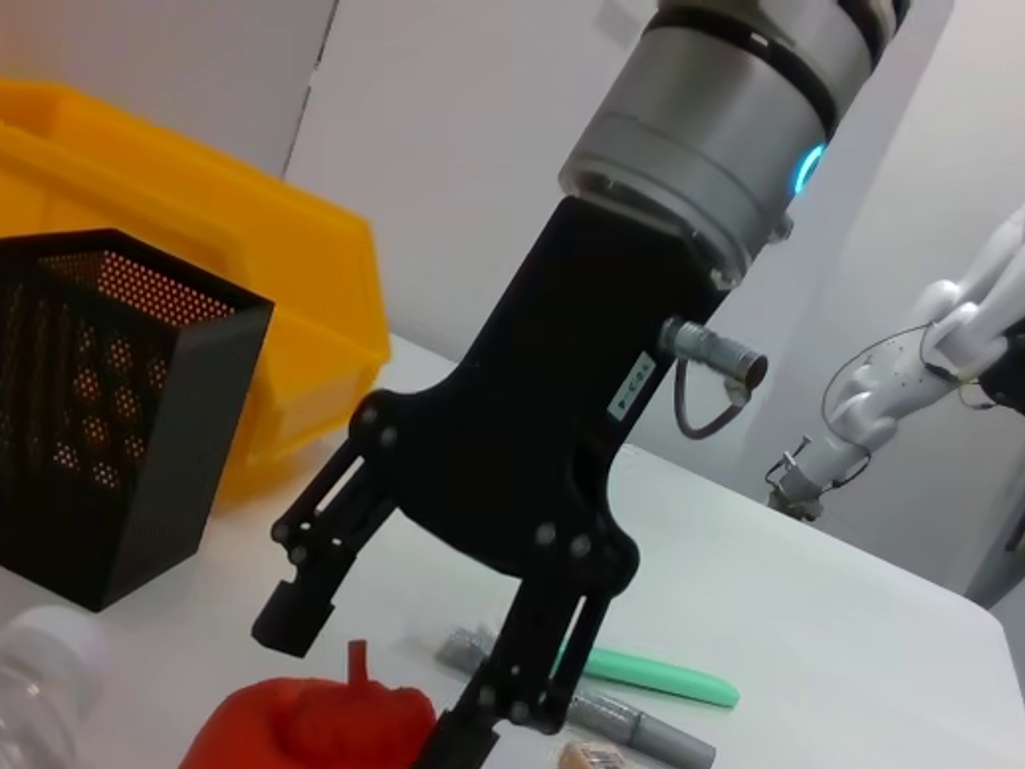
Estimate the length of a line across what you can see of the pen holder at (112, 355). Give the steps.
True size ≈ 13.2 cm
Opposite edges: (37, 583), (142, 243)
Size in pixels = √((142 − 37)² + (583 − 243)²) = 356 px
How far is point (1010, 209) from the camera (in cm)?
229.0
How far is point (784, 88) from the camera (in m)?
0.301
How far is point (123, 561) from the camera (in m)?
0.423
